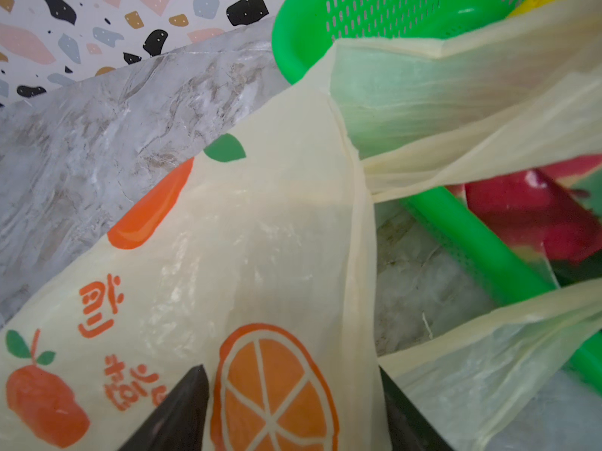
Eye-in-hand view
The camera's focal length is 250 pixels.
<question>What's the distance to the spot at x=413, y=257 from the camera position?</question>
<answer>The estimated depth of the spot at x=413, y=257 from the camera is 9 in.</answer>
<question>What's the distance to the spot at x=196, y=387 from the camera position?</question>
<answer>The estimated depth of the spot at x=196, y=387 from the camera is 3 in.</answer>
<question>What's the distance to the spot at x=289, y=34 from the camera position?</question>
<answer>The estimated depth of the spot at x=289, y=34 from the camera is 8 in.</answer>
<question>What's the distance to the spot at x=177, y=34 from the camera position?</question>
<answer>The estimated depth of the spot at x=177, y=34 from the camera is 15 in.</answer>
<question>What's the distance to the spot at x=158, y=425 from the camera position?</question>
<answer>The estimated depth of the spot at x=158, y=425 from the camera is 2 in.</answer>
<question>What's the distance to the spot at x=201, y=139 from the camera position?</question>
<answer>The estimated depth of the spot at x=201, y=139 from the camera is 12 in.</answer>
